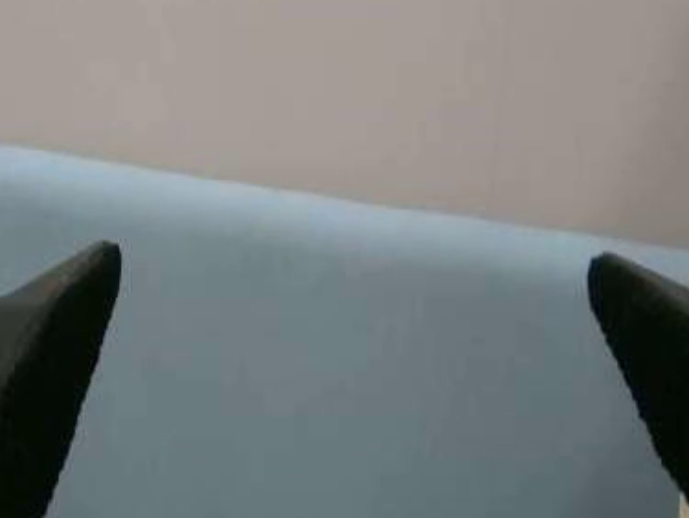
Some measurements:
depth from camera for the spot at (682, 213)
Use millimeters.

Its depth is about 785 millimeters.

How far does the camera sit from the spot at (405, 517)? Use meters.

About 0.683 meters from the camera.

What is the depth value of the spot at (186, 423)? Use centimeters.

It's about 67.9 centimeters away.

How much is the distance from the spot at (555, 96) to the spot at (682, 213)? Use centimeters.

Roughly 19.6 centimeters.

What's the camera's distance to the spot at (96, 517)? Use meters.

Looks like 0.694 meters.

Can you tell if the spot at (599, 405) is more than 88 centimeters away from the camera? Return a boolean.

False

